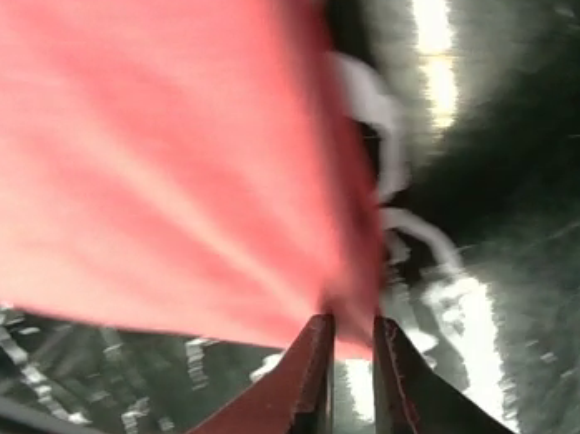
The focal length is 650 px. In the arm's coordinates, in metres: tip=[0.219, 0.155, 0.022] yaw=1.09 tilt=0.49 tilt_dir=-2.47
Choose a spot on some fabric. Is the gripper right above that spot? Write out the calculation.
Fabric: at (83, 107)
Going straight down, the gripper lands at: (359, 321)
Gap right in the picture ≈ -0.061 m
Gap up in the picture ≈ 0.046 m
Picture right, in the arm's axes = (cos(yaw), sin(yaw)) = (cos(1.09), sin(1.09)) = (0.462, 0.887)
Picture up, in the arm's axes = (-sin(yaw), cos(yaw)) = (-0.887, 0.462)
Move = gap right × picture right + gap up × picture up = -0.061 × (0.462, 0.887) + 0.046 × (-0.887, 0.462) = (-0.069, -0.033) m
Goal = tip + move = (0.219, 0.155) + (-0.069, -0.033) = (0.150, 0.122) m
Length of the move = √((-0.069)² + (-0.033)²) = 0.076 m
Lined up (within 0.02 m)? 0.076 ≥ 0.02, so no
